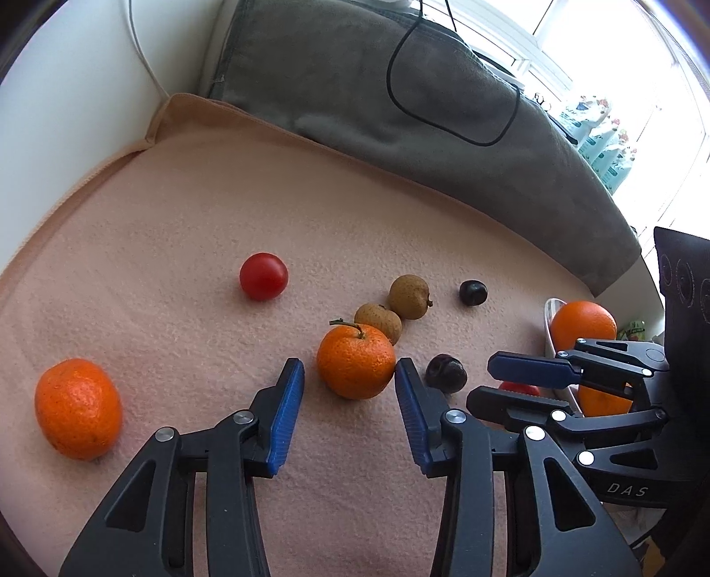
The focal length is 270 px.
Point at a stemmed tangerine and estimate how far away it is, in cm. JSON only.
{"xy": [356, 362], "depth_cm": 11.2}
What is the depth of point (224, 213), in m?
0.171
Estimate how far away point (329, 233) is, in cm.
20.0
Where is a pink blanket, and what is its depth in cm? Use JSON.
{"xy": [178, 231], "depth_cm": 14.5}
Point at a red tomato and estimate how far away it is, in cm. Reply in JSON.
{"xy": [263, 276], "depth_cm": 13.2}
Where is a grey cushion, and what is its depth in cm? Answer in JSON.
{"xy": [400, 89], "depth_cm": 22.1}
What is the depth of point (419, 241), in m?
0.245
